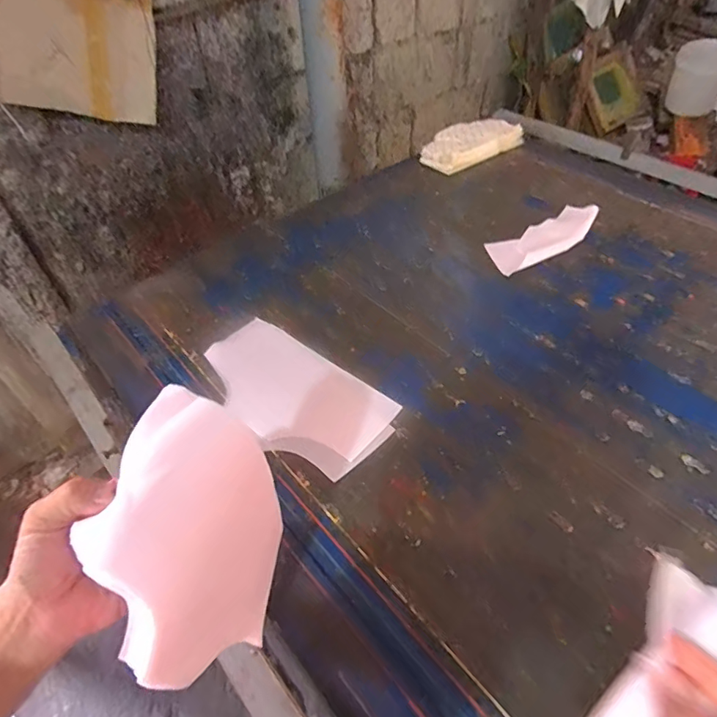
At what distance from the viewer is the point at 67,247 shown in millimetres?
1413

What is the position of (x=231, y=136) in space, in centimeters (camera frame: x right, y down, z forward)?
(-40.8, -71.1, 154.8)

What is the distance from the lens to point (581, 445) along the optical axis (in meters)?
0.678

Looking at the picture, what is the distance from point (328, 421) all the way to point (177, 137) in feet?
3.777

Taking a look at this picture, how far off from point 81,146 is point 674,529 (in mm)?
1533

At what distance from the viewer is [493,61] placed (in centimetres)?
212.0

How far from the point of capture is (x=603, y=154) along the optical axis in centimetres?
128.1

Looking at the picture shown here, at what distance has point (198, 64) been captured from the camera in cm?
137.1

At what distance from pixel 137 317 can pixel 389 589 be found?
648 millimetres

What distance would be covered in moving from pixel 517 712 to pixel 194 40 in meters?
1.615

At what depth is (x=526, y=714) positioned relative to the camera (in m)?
0.470

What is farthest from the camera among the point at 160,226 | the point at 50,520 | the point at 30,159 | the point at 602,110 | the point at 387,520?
the point at 602,110

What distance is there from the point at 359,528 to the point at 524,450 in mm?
252

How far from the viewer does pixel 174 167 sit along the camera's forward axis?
1.486 metres

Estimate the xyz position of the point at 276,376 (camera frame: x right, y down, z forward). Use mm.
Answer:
(-132, 29, 778)

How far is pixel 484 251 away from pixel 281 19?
3.439 ft

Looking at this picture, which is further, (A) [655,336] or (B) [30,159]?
(B) [30,159]

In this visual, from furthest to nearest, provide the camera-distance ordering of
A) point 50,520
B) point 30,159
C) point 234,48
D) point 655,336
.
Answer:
point 234,48 > point 30,159 > point 655,336 > point 50,520

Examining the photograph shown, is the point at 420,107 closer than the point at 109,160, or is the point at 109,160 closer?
the point at 109,160

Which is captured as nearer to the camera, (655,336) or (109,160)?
(655,336)

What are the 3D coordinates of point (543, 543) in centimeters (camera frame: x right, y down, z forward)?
(22.5, 22.5, 58.8)

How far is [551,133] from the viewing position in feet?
4.484

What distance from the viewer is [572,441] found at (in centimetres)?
68.2
